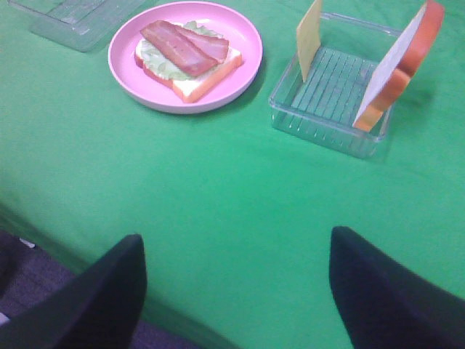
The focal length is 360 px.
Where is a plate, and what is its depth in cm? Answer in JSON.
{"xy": [220, 18], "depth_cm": 54.7}
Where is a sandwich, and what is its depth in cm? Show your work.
Position in the image: (187, 57)
Opposite edges: (145, 27), (219, 81)
Span in the image = sqrt((219 - 145)^2 + (81 - 27)^2) = 92 px
True span: about 13.3 cm
Distance from the camera = focal length * true span / span in the image = 360 * 13.3 / 92 = 52.0 cm
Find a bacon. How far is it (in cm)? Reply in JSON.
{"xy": [176, 47], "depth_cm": 48.9}
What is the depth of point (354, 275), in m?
0.099
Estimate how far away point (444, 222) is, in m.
0.383
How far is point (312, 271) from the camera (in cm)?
35.4
